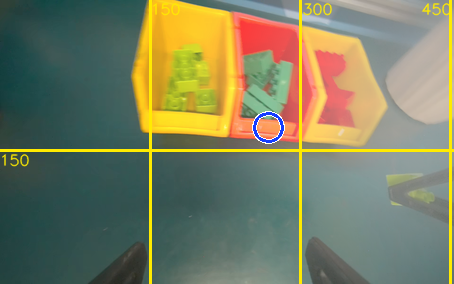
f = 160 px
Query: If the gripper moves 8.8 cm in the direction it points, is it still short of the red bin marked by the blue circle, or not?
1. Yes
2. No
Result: 1
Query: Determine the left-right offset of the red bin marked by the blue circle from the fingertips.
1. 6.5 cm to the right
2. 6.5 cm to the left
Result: 1
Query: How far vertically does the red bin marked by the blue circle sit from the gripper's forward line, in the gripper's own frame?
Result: 0.4 cm up.
